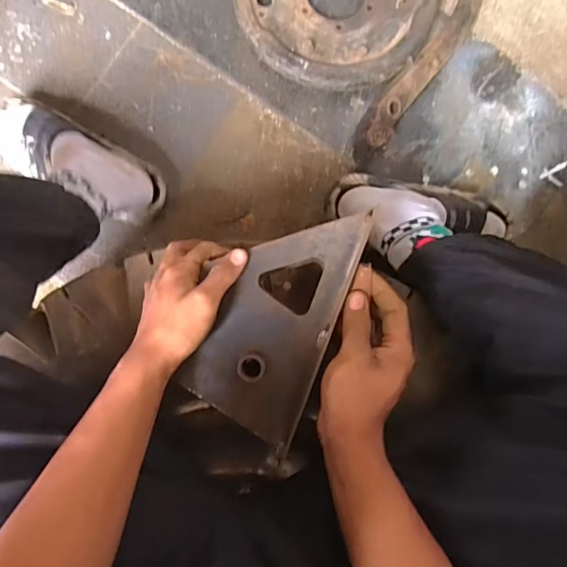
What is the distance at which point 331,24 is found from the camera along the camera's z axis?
0.712 metres

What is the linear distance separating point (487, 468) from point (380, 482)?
10.2 cm

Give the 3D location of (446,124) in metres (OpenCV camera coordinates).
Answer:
(0.244, -0.240, 0.749)

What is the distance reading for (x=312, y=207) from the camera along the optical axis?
730 millimetres

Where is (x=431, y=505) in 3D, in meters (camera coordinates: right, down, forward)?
(0.125, 0.191, 0.404)

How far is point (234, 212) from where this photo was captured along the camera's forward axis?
712mm

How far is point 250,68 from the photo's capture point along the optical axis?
720 mm

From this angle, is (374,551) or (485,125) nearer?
(374,551)

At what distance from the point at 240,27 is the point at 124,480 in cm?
63.7

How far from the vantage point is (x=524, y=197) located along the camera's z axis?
2.462 feet

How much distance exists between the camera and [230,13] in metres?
0.715

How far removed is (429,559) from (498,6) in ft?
2.547

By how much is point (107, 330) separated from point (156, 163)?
1.002 feet

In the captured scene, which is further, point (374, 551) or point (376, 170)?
point (376, 170)

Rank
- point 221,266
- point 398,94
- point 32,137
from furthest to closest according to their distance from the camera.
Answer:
point 398,94, point 32,137, point 221,266

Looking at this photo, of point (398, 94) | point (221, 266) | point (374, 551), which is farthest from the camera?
point (398, 94)

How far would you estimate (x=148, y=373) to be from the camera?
0.370 m

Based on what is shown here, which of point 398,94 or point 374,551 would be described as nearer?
point 374,551

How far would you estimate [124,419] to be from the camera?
351 mm

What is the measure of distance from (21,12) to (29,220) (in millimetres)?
422

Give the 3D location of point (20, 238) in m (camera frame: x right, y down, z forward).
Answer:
(-0.254, -0.043, 0.439)

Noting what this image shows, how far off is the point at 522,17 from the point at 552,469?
68.8 cm

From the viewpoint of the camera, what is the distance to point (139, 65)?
2.287 ft
